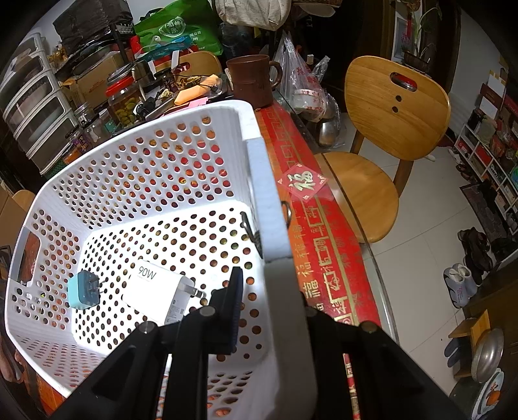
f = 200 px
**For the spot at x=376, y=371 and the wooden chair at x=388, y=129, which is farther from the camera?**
wooden chair at x=388, y=129

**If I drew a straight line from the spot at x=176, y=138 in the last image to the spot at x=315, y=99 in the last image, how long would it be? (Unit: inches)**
23.7

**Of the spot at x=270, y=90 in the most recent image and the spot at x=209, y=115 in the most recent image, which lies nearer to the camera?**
spot at x=209, y=115 in the most recent image

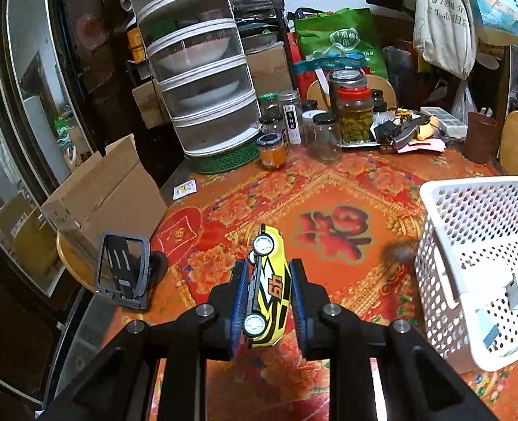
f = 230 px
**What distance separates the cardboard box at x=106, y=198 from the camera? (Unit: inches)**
13.8

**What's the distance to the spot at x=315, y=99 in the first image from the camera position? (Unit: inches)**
22.5

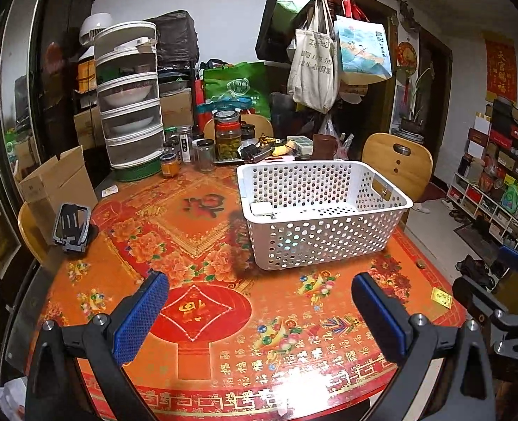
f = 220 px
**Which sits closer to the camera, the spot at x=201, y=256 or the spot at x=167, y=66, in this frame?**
spot at x=201, y=256

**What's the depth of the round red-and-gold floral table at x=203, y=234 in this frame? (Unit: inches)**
18.5

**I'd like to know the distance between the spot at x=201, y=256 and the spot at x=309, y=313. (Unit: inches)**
9.1

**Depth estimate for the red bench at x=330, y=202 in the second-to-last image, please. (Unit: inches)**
16.5

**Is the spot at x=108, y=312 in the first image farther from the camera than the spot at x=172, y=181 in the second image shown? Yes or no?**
No.

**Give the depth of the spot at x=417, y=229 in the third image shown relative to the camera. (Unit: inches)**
64.0

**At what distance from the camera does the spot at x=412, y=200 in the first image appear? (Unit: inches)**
41.9

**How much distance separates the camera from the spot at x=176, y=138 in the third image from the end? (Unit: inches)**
6.5

